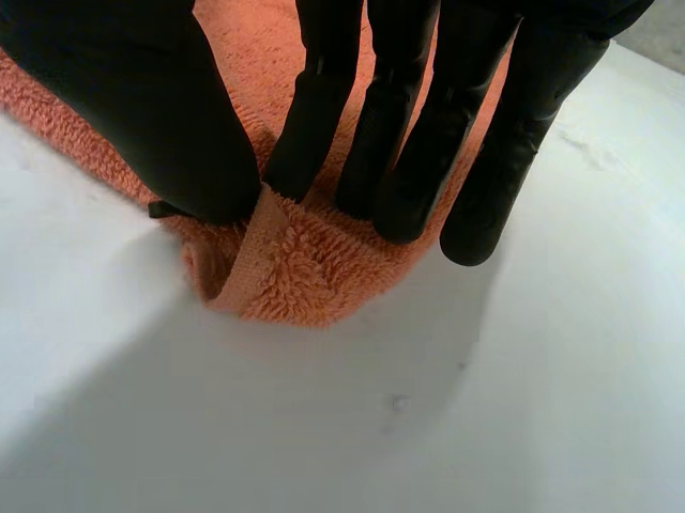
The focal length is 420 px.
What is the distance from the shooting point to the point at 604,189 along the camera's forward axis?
0.213 m

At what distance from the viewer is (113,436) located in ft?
0.273

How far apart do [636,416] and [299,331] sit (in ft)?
0.332

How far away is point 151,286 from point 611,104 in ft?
1.152

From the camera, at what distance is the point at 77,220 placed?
4.31 inches

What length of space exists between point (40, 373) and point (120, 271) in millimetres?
28

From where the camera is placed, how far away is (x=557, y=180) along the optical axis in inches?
8.06

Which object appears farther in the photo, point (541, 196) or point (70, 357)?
point (541, 196)

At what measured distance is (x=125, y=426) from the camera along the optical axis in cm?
8.5

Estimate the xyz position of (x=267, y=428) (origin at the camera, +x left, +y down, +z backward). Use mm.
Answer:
(16, 38, -92)

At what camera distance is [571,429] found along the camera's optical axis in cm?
11.2

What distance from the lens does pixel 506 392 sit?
11.4 centimetres

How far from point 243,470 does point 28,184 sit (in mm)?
94

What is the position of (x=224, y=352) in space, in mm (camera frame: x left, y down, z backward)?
(27, 23, -98)

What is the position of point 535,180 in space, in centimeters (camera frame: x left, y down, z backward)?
(-9.3, -3.5, -19.8)

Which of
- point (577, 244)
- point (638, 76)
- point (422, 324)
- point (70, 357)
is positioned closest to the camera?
point (70, 357)

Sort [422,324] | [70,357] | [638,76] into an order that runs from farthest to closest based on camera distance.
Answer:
[638,76] > [422,324] > [70,357]

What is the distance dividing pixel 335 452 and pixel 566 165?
0.198 meters

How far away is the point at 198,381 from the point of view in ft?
0.306

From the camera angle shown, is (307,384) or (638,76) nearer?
(307,384)

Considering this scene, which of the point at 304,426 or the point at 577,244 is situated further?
the point at 577,244

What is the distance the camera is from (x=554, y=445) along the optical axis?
0.107 metres

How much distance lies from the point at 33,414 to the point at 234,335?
1.65 inches
